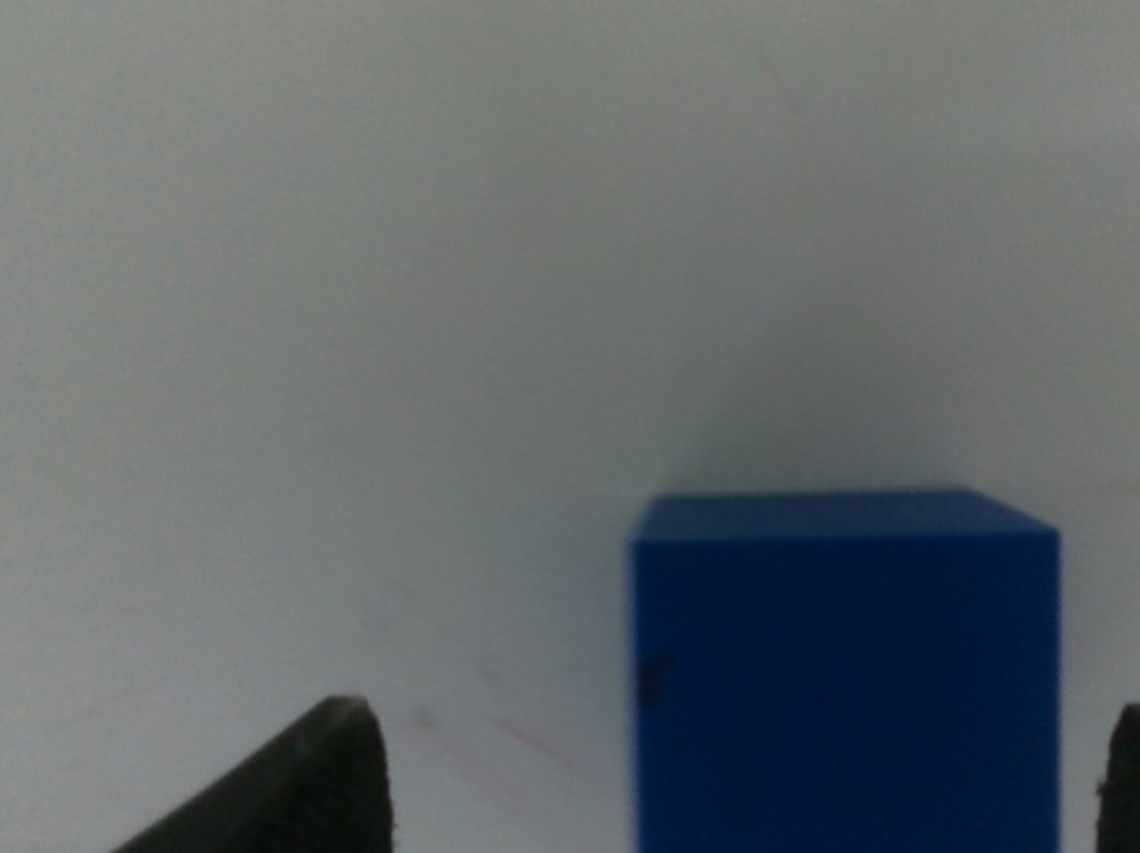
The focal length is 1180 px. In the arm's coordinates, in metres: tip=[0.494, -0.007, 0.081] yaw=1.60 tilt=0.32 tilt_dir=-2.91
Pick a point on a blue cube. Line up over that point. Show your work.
Blue cube: at (843, 705)
Going straight down, the gripper lands at: (751, 732)
Gap right in the image ≈ 0.011 m
Gap up in the image ≈ 0.004 m
Image right, in the arm's axes = (cos(yaw), sin(yaw)) = (cos(1.60), sin(1.60)) = (-0.029, 1.000)
Image up, in the arm's axes = (-sin(yaw), cos(yaw)) = (-1.000, -0.029)
Move = gap right × image right + gap up × image up = 0.011 × (-0.029, 1.000) + 0.004 × (-1.000, -0.029) = (-0.004, 0.011) m
Target = tip + move = (0.494, -0.007) + (-0.004, 0.011) = (0.490, 0.004) m
Length of the move = √((-0.004)² + 0.011²) = 0.012 m
Lined up already (within 0.02 m)? 0.012 < 0.02, so yes
